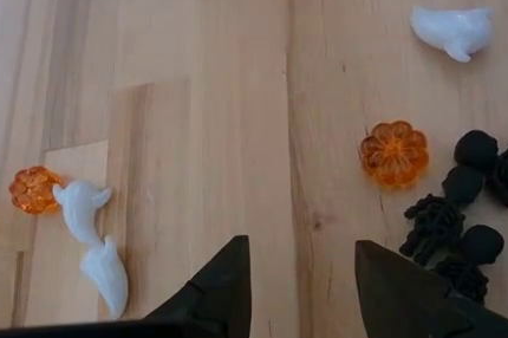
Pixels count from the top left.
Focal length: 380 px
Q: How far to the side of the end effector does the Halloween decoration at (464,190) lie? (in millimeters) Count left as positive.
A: -45
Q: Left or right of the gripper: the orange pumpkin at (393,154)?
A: right
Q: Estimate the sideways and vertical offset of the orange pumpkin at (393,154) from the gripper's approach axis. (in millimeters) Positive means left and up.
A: [-25, 24]
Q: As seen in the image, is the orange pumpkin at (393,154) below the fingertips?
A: no
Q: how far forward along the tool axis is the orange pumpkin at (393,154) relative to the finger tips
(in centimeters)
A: 3.0
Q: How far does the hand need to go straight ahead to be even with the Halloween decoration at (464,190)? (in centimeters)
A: 1.6
